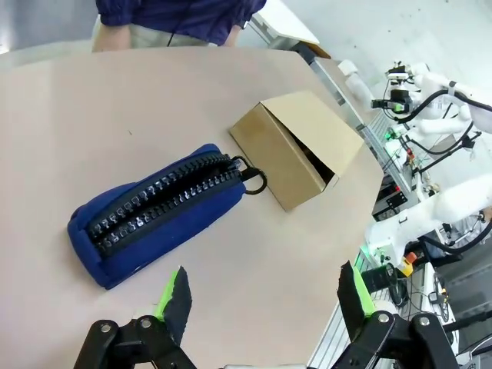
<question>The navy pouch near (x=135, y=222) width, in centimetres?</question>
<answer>approximately 6.9 centimetres</answer>
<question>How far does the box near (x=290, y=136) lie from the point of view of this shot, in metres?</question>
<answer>approximately 0.450 metres</answer>
